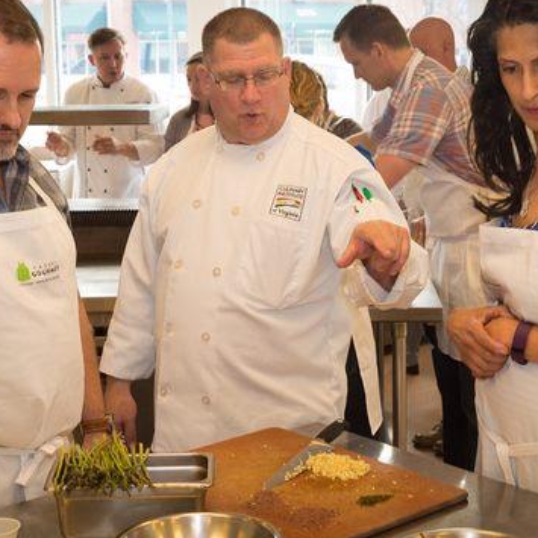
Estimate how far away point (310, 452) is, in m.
1.932
